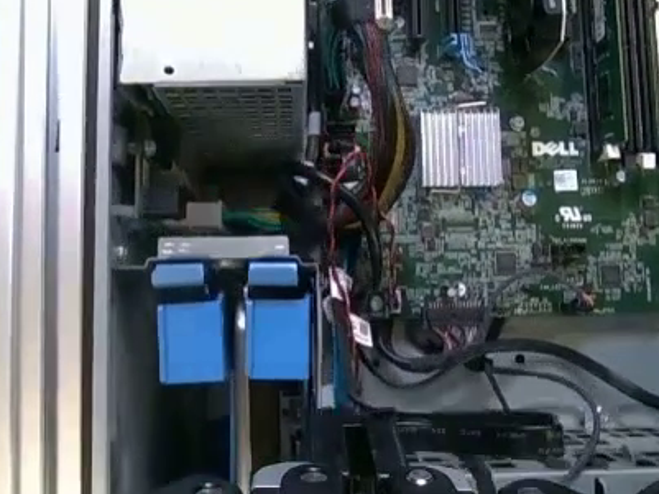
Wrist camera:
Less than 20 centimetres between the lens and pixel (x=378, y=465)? Yep
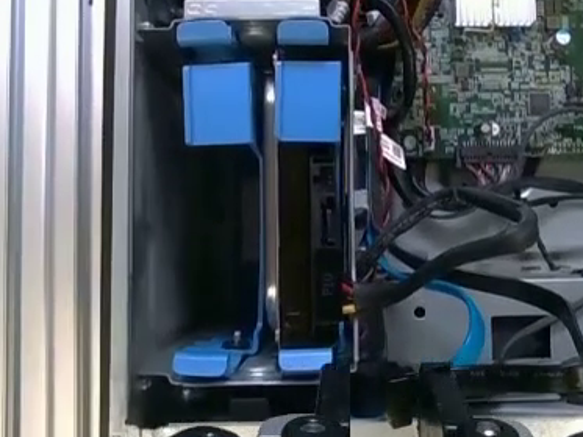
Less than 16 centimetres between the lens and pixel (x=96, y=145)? Nope
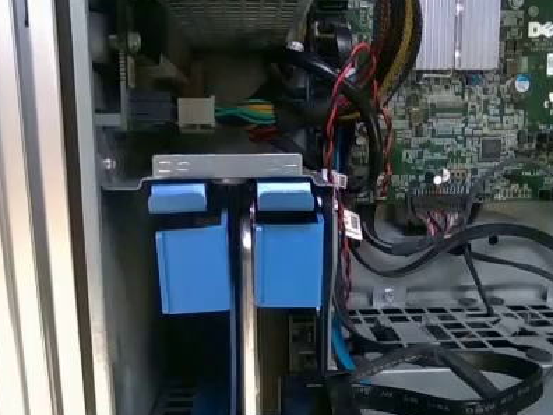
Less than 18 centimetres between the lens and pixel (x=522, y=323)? Nope
